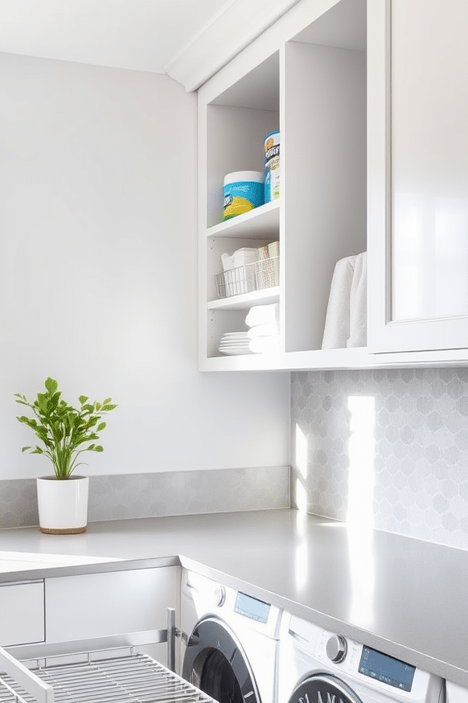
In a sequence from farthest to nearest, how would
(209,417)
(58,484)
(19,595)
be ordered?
(209,417), (58,484), (19,595)

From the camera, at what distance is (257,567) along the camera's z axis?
83.2 inches

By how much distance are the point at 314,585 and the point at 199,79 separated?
1742 millimetres

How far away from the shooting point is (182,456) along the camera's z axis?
9.86ft

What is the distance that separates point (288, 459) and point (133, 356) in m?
0.68

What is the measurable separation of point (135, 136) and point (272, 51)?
0.64 m

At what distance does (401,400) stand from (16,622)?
3.98 feet

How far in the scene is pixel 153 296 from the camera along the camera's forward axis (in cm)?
299

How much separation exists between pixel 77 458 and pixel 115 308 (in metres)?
0.51

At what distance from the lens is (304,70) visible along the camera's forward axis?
2454mm

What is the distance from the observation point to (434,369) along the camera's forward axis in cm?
244

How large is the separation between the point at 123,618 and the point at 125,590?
7 centimetres

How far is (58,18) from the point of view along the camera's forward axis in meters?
2.57

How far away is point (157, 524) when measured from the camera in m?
2.80

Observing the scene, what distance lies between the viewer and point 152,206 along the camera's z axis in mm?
3000

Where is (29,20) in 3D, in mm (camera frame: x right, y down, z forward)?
(-586, -943, 2580)

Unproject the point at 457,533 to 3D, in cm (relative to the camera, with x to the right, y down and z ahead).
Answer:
(58, 47, 232)

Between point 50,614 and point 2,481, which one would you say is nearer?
point 50,614

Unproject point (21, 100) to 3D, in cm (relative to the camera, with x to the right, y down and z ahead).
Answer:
(-67, -79, 281)

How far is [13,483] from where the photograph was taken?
2.73m

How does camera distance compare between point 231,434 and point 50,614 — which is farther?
point 231,434

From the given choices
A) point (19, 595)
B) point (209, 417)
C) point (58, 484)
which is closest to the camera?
point (19, 595)
